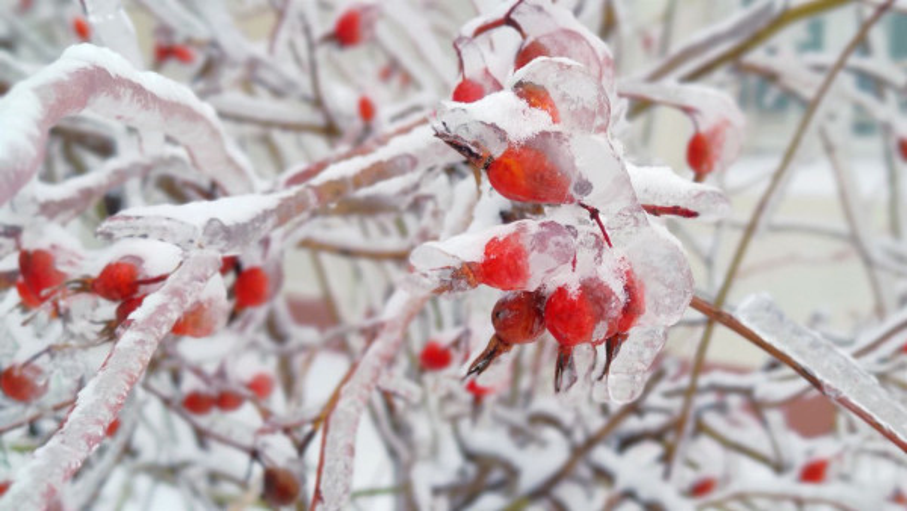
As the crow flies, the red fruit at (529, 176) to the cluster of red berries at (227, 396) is 253 millimetres.
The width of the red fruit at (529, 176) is 12 millimetres.
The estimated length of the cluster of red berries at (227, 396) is 34 millimetres.
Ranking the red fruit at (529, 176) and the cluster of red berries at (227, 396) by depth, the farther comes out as the cluster of red berries.
